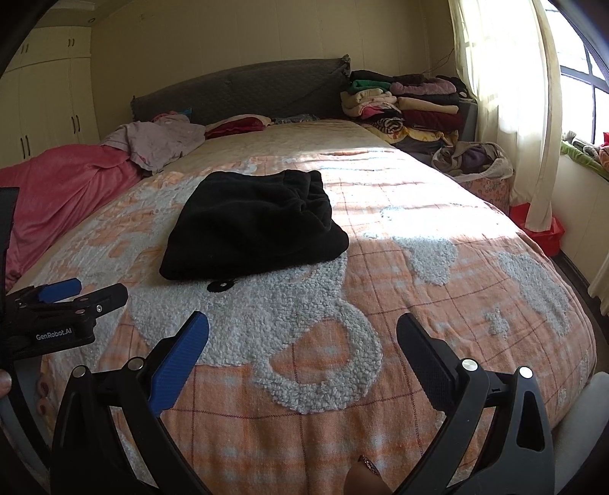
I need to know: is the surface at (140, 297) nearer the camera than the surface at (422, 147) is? Yes
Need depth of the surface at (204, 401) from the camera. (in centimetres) Around 13.4 centimeters
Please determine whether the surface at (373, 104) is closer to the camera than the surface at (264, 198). No
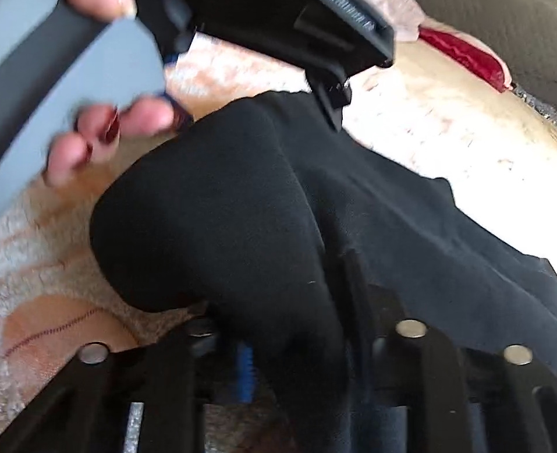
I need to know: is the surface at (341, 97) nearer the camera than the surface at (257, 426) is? No
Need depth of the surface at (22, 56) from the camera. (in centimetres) Around 6.9 centimeters
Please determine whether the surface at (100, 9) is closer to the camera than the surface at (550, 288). Yes
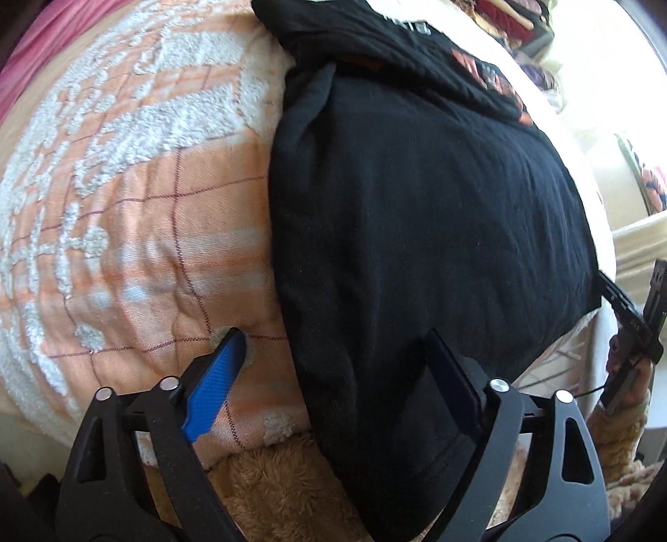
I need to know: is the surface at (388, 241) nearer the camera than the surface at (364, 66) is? Yes
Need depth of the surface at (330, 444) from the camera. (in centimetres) Around 8.3 centimeters
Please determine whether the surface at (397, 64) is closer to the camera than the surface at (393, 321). No
